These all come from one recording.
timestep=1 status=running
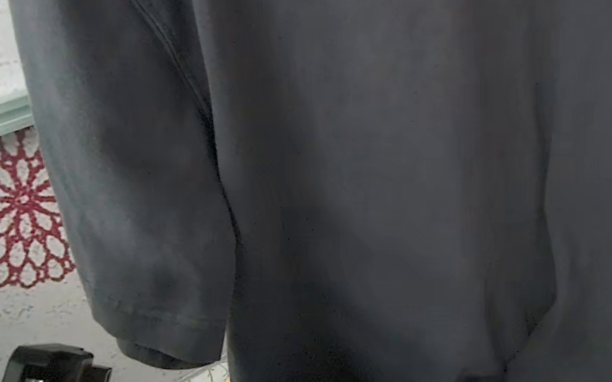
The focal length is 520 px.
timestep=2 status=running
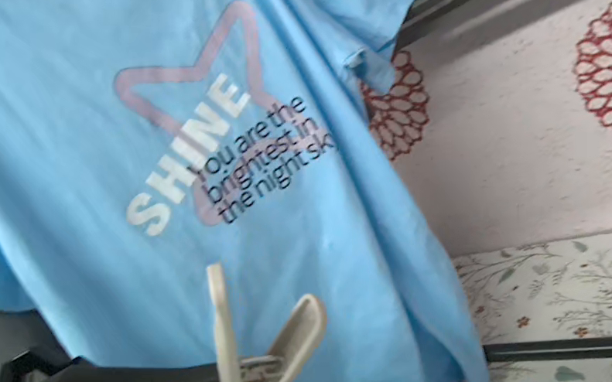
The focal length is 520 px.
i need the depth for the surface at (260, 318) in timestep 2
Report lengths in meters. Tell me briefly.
Close to 0.484 m.
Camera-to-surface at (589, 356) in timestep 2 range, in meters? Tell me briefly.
Somewhere near 0.473 m.
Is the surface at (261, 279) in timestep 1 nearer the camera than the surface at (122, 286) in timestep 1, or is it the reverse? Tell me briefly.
The surface at (122, 286) in timestep 1, I think.
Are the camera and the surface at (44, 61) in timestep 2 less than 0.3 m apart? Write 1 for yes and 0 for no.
0
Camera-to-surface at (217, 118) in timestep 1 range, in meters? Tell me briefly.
About 0.281 m.
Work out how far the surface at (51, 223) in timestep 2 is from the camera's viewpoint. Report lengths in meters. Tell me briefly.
0.411 m from the camera.
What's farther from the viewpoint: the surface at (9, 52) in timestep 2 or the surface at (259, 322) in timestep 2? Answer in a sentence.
The surface at (259, 322) in timestep 2 lies farther out.
